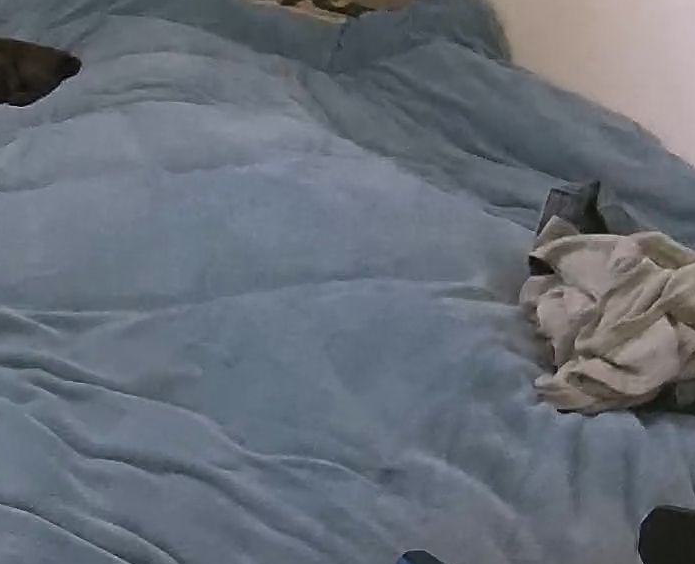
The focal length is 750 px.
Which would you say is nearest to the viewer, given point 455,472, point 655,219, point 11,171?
point 455,472

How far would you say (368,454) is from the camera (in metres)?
0.463

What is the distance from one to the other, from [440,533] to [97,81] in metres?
1.026

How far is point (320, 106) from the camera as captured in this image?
1384mm

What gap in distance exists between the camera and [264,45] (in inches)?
67.06

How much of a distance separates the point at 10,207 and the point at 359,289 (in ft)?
1.309

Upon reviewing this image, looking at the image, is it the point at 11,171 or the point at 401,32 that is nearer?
the point at 11,171

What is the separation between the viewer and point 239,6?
1.713 meters

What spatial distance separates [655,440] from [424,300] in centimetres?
22.2

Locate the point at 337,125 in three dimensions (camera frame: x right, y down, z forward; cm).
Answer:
(-1.1, -27.9, 131.3)

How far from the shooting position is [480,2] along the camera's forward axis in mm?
1747

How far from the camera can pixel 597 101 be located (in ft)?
4.842

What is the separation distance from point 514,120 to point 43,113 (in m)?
0.816

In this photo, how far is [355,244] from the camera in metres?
0.705

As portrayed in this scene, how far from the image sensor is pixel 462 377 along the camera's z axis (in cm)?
54.1

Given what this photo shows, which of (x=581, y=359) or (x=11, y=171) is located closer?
(x=581, y=359)

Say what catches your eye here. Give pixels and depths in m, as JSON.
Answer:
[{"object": "soft blue bed cover", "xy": [86, 291], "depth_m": 0.608}]

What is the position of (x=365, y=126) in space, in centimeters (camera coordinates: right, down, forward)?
(3.9, -28.5, 135.2)
